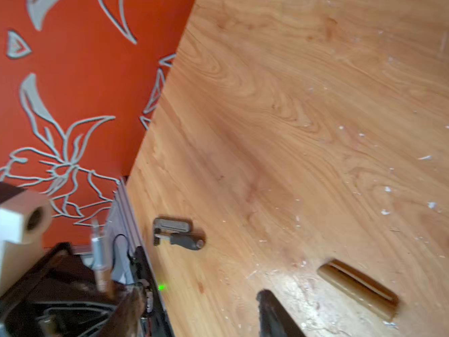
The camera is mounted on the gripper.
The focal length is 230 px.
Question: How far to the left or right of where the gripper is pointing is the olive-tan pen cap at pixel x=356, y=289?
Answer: 5.3 in right.

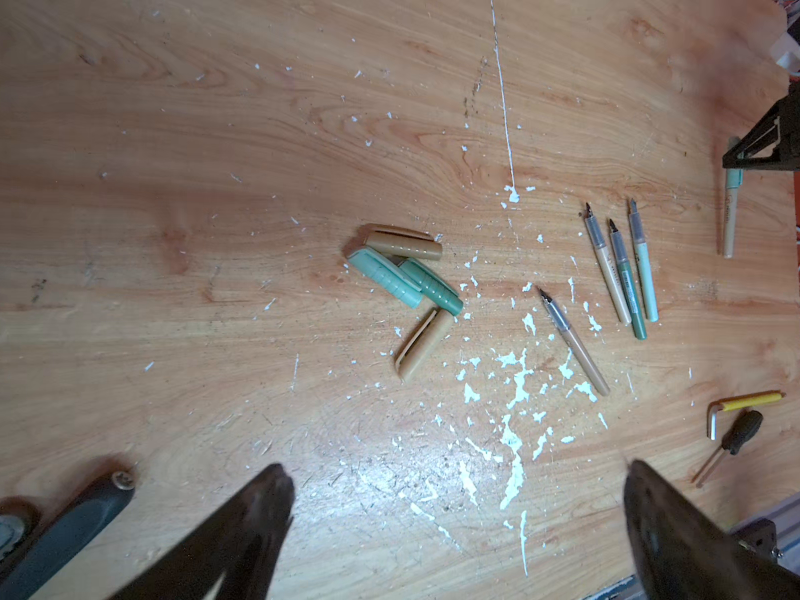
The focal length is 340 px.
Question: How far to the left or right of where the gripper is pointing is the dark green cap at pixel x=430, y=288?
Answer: 0.5 in left.

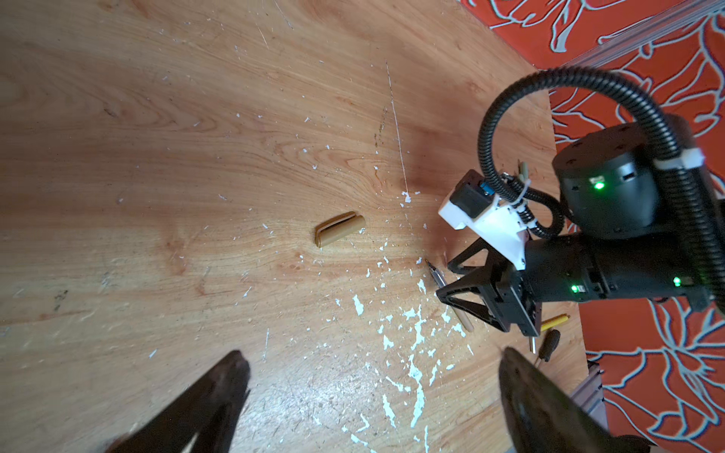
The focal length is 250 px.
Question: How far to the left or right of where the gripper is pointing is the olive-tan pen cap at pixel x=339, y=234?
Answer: 1.1 in left.

